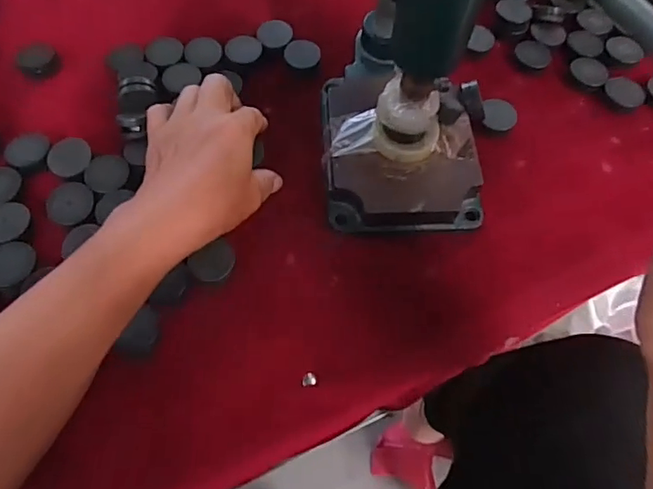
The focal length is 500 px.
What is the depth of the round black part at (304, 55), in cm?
45.5
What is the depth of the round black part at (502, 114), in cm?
43.1
